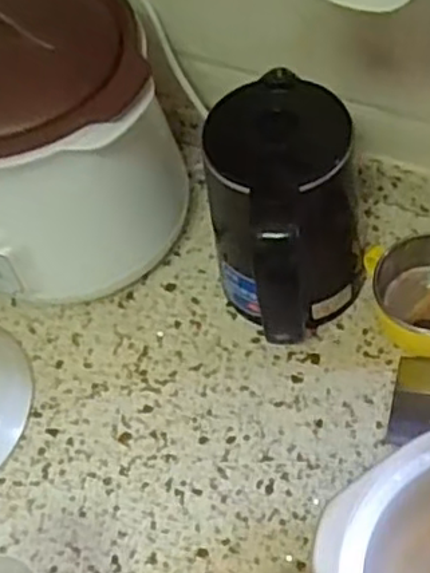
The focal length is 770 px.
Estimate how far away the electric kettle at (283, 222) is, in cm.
60.2
